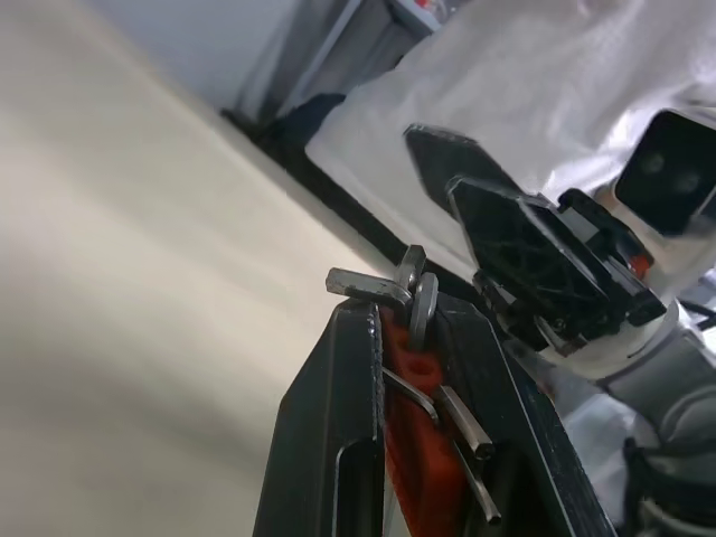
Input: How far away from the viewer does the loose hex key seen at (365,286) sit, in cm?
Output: About 8.8 cm.
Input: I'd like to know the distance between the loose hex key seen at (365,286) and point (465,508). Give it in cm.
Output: About 4.2 cm.
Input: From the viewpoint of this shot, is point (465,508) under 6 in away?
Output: Yes.
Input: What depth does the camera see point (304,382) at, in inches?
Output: About 2.7 in.
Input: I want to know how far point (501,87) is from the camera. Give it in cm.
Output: About 51.4 cm.
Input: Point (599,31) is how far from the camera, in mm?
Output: About 482 mm.
